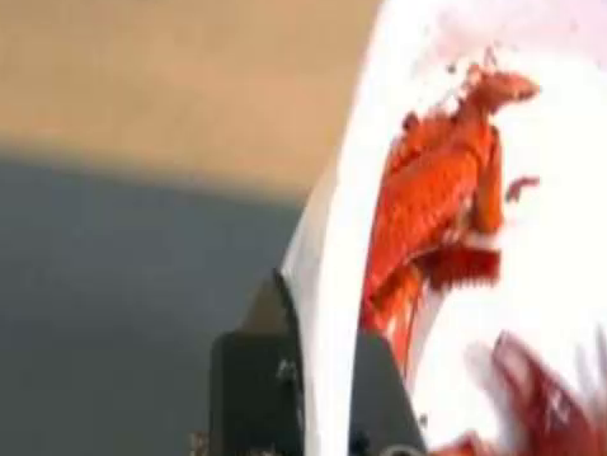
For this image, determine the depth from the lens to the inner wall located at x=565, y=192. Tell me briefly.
Its depth is about 8.7 inches.

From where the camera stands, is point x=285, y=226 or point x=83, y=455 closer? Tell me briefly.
Point x=83, y=455 is closest.

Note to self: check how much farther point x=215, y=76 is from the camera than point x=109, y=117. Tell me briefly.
Depth difference is 2.4 inches.

